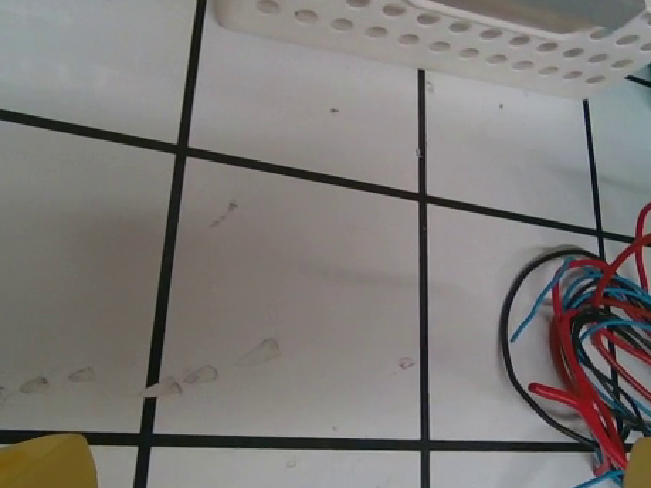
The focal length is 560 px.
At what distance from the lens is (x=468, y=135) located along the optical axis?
10.09 inches

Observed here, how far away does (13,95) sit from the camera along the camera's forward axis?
191 millimetres

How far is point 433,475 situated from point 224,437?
0.079 m

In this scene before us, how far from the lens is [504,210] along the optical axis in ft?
0.824

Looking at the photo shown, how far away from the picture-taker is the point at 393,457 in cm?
20.1

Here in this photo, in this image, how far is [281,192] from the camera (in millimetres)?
216

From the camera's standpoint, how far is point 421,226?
0.766ft

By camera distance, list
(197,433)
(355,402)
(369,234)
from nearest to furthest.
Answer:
1. (197,433)
2. (355,402)
3. (369,234)

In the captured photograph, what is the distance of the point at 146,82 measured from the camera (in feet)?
0.685

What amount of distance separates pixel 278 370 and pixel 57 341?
0.071 meters

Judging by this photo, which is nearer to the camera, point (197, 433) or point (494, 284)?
point (197, 433)

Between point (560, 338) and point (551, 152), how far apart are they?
9.4 centimetres

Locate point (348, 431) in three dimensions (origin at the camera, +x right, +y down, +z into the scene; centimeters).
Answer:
(0.8, 6.7, 19.8)

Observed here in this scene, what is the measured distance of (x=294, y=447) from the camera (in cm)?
19.0

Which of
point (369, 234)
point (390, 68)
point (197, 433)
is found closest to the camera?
point (197, 433)

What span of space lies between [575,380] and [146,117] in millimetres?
199

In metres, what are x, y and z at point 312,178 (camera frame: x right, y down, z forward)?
(-0.005, -0.026, 0.222)

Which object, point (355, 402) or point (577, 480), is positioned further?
point (577, 480)

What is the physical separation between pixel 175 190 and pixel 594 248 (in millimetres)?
195

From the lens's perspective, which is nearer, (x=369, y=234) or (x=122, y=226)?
(x=122, y=226)

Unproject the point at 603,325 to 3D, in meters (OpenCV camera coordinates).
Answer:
(0.125, 0.037, 0.244)

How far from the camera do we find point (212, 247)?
0.200 m

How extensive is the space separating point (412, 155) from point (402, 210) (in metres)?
0.027
